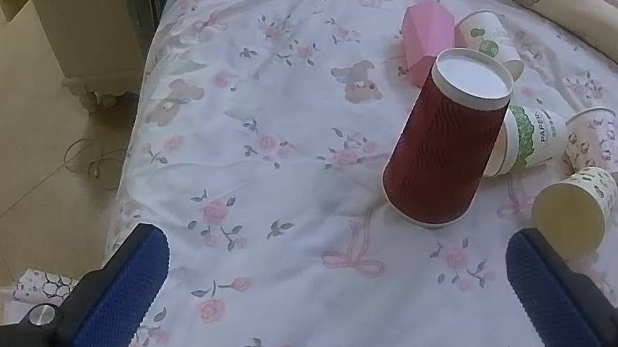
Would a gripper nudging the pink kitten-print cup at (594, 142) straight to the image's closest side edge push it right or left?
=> Right
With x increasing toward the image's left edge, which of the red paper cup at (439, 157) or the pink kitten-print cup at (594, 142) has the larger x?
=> The red paper cup
